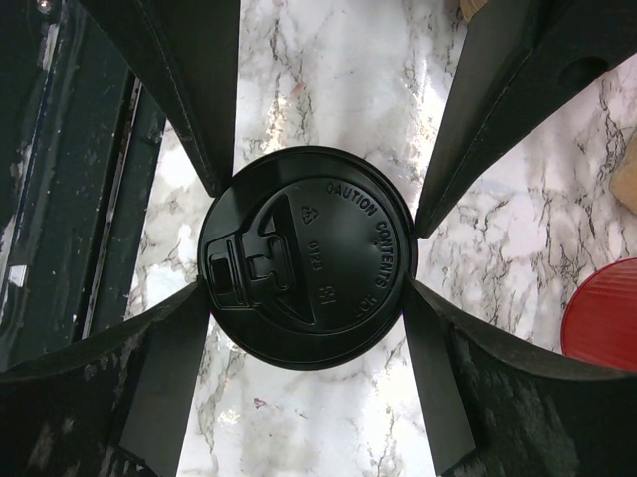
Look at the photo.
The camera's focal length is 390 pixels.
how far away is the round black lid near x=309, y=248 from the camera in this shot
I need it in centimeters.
About 14.6 cm from the camera.

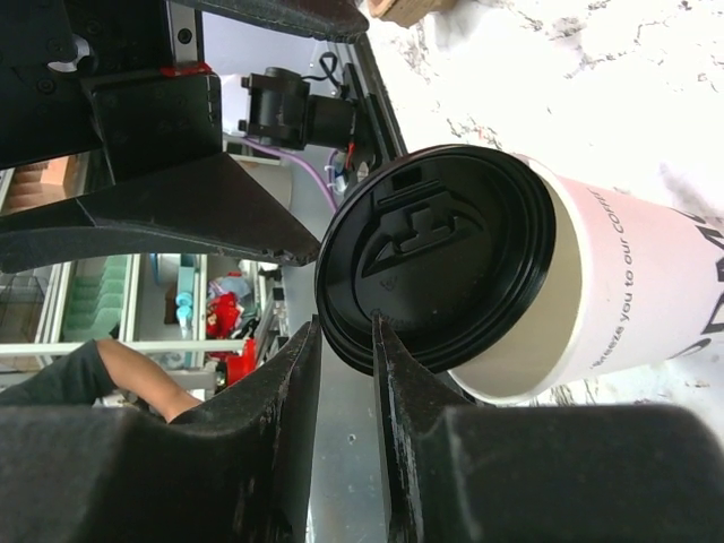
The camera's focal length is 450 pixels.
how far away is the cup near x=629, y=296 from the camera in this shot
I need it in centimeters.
About 13.7 cm from the camera.

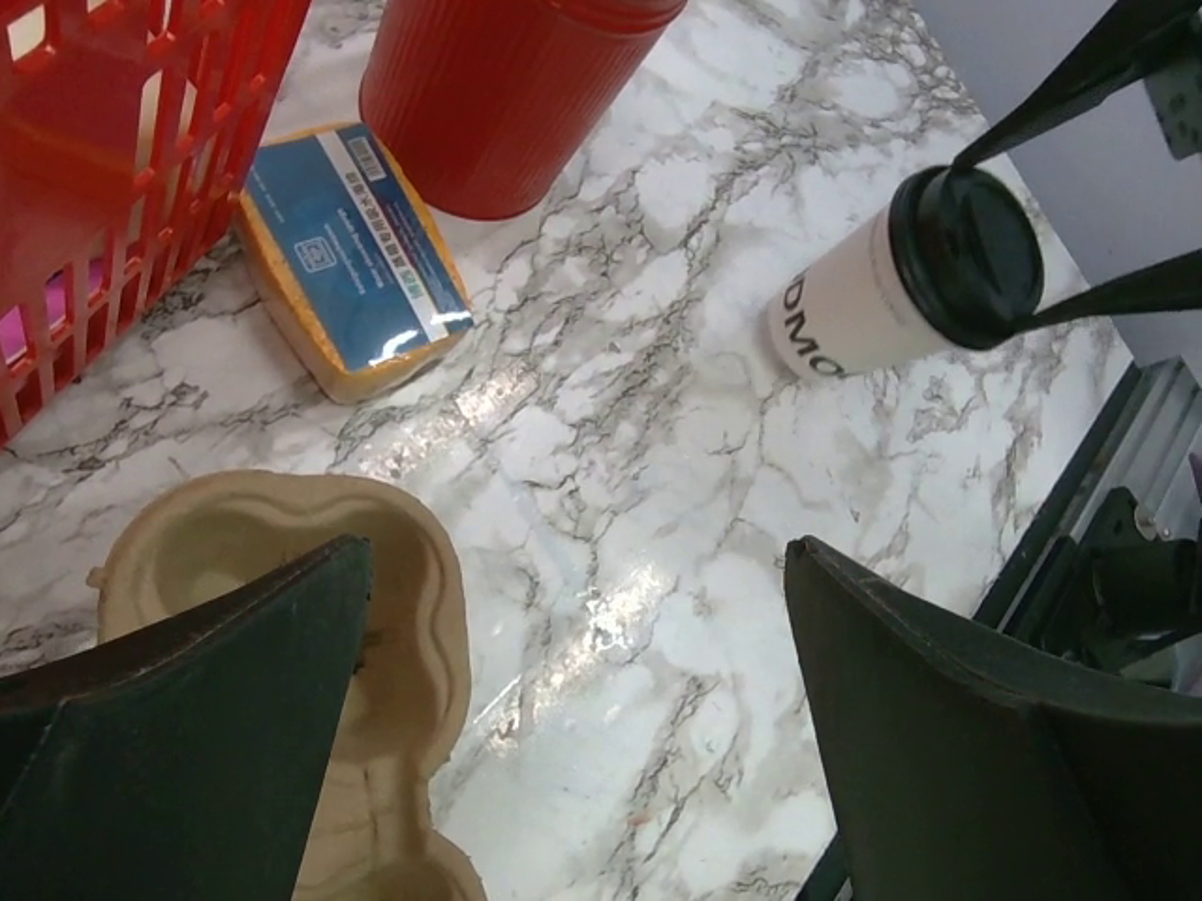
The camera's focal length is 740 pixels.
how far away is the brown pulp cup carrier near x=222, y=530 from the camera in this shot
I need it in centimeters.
About 23.1 cm from the camera.

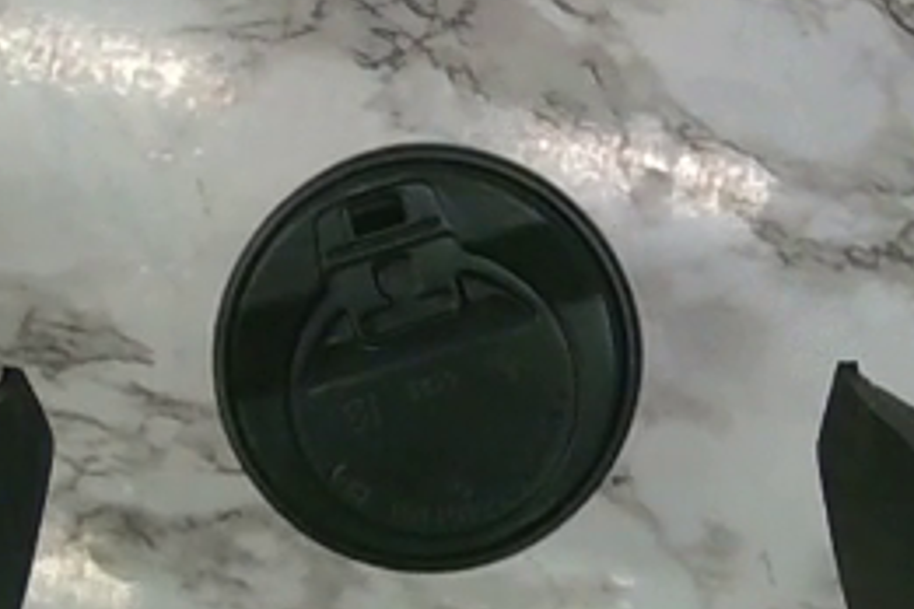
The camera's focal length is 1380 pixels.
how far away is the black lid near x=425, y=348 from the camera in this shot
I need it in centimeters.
About 28.1 cm from the camera.

